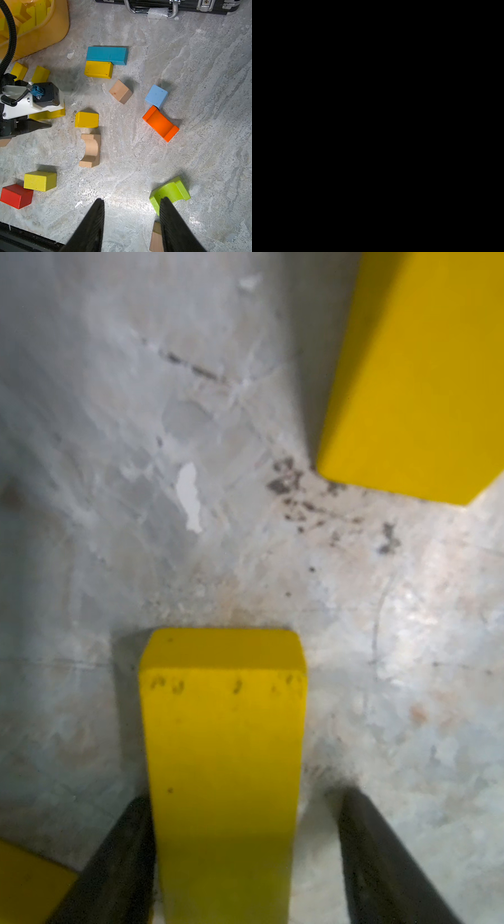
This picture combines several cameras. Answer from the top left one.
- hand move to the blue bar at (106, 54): left by 4.6 cm / up by 7.8 cm / forward by 26.7 cm
